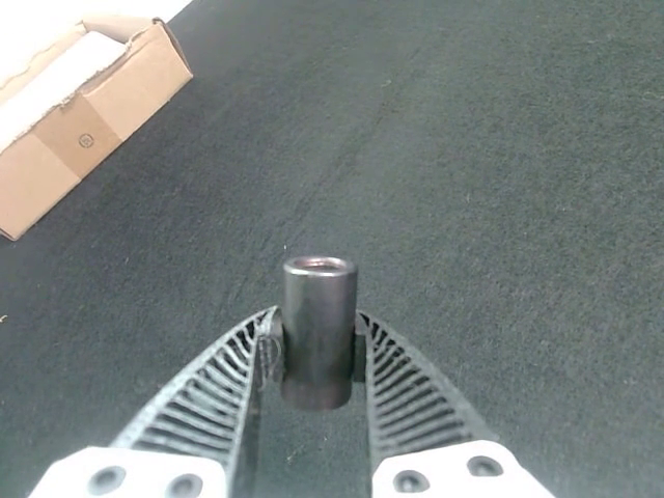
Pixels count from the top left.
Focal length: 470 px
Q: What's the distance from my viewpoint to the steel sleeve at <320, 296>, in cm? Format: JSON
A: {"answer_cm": 11.5}
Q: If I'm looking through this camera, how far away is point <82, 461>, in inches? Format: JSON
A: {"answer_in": 2.9}
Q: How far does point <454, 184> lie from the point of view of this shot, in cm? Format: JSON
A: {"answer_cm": 23.6}
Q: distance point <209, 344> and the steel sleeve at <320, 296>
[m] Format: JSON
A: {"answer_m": 0.134}
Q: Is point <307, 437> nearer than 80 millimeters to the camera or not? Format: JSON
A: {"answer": false}
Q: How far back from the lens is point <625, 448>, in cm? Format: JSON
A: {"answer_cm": 15.2}
